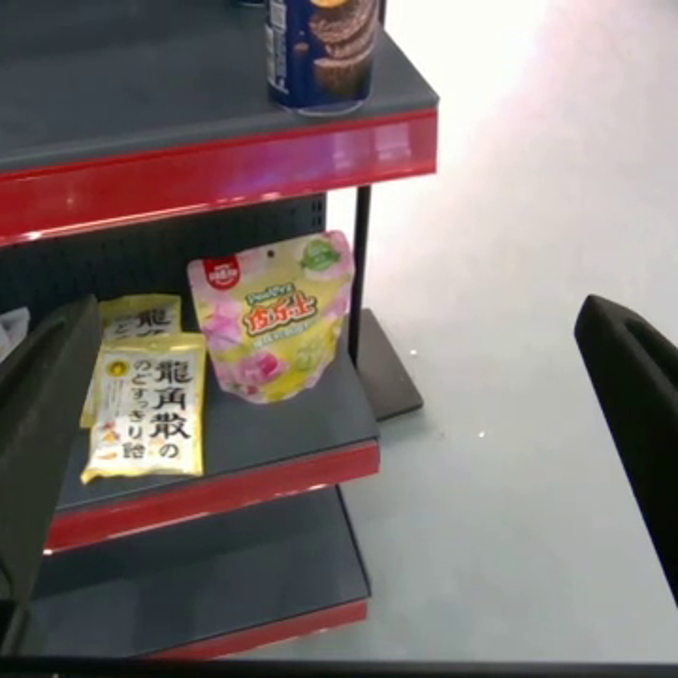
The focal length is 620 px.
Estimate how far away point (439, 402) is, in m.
1.437
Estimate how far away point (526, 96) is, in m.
2.114
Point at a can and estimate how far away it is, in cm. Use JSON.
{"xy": [321, 31], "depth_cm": 34.7}
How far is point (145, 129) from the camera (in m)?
0.373
